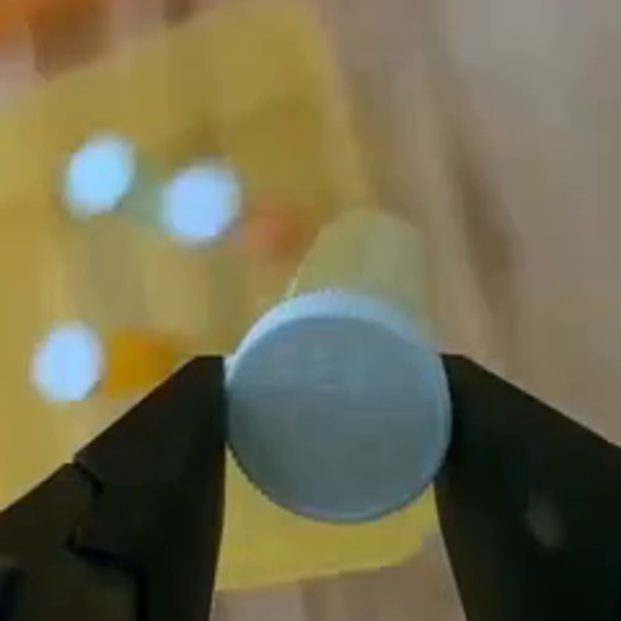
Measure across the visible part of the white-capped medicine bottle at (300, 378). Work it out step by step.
Physical size ≈ 2.4 cm
Opposite edges: (226, 392), (437, 353)
Apparent size = √((437 - 226)² + (392 - 353)²) = 215 px
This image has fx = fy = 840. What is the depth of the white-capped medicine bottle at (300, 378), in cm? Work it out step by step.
Distance from the camera = focal length · physical size / apparent size = 840 · 2.4 / 215 = 9.4 cm
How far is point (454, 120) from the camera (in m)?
0.325
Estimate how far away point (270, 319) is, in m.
0.098
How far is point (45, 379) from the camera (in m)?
0.297
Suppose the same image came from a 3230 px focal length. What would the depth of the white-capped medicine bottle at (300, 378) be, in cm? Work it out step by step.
Distance from the camera = focal length · physical size / apparent size = 3230 · 2.4 / 215 = 36.1 cm
